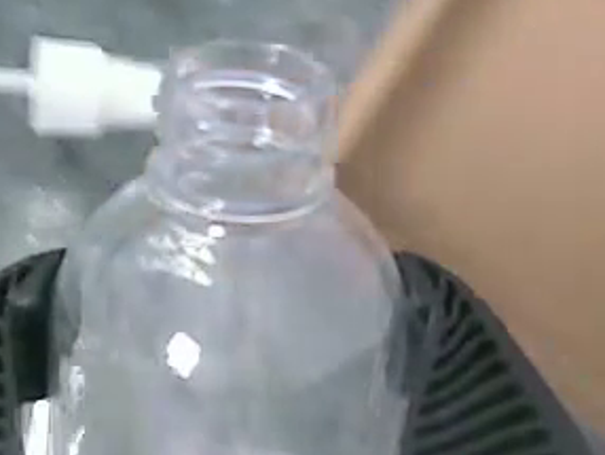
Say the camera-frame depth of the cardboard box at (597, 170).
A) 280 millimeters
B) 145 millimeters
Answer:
A
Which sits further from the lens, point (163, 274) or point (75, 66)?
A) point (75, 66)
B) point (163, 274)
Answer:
A
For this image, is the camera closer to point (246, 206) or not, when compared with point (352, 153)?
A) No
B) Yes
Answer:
B
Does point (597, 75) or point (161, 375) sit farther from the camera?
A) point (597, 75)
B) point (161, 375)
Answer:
A
